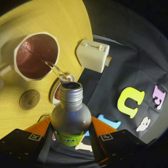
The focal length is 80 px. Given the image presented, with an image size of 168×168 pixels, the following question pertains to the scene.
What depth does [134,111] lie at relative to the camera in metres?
0.613

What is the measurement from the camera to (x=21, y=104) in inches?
7.15

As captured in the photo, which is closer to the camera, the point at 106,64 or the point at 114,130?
the point at 114,130

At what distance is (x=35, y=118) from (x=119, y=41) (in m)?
1.098

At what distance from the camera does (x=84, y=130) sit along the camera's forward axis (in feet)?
0.311

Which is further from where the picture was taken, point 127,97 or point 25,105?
point 127,97

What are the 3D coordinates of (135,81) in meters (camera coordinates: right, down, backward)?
(0.535, -0.032, -0.659)

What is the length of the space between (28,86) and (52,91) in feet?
0.390

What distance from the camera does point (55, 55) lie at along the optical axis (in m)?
0.126

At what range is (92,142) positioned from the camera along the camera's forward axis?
75 mm

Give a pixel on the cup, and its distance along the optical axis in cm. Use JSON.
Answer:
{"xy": [37, 56], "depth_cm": 13.9}

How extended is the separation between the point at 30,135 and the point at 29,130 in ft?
0.064

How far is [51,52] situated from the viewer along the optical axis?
124 mm

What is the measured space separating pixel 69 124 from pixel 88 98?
1.965 ft

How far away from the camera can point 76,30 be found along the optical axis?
0.307 metres

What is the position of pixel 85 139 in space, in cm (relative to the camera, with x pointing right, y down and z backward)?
(4.5, 67.5, -60.4)

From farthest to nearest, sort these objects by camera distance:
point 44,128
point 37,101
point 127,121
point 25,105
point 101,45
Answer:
point 127,121, point 101,45, point 37,101, point 25,105, point 44,128

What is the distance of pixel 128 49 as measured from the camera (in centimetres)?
71.6
